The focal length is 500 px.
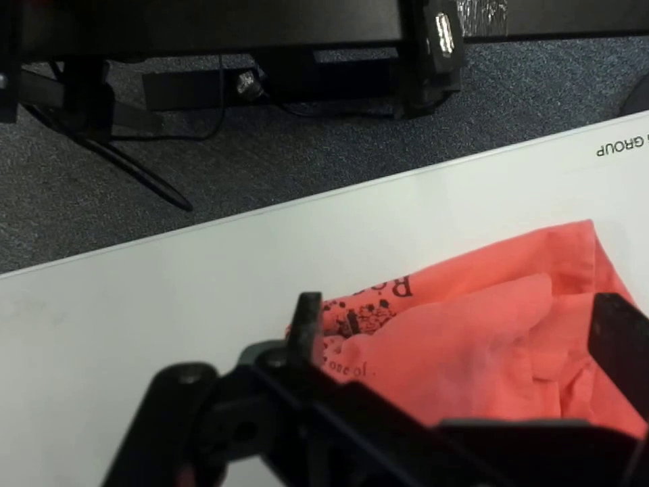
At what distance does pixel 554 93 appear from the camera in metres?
0.99

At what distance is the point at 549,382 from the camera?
0.31 m

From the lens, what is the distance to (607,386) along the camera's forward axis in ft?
1.01

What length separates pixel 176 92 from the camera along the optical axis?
999 mm

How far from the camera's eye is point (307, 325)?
134 millimetres

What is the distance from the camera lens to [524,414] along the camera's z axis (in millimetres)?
301

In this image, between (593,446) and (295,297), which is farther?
(295,297)

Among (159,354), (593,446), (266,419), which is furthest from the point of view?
(159,354)

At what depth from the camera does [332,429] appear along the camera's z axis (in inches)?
3.47

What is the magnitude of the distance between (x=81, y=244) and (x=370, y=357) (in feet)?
3.21

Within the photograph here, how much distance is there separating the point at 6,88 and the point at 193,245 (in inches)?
5.03

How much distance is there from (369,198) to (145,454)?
24.3cm

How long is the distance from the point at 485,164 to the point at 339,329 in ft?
0.46

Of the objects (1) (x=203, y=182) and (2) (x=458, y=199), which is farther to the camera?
(1) (x=203, y=182)

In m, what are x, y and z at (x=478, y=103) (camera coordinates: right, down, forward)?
(0.317, -0.289, 1.002)

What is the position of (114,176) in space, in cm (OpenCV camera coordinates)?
(-43.6, -13.9, 106.8)

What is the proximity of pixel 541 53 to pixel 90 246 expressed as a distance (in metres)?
1.02

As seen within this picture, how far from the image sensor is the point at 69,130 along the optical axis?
35.0 cm

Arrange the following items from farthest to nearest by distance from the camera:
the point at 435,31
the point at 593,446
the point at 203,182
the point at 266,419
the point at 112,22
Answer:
the point at 203,182 → the point at 112,22 → the point at 435,31 → the point at 266,419 → the point at 593,446

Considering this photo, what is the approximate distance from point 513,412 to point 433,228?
0.406 feet

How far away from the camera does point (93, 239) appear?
1.09 meters

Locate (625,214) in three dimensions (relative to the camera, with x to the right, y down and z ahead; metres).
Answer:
(0.194, -0.019, 0.307)

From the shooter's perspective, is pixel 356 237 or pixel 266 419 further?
pixel 356 237
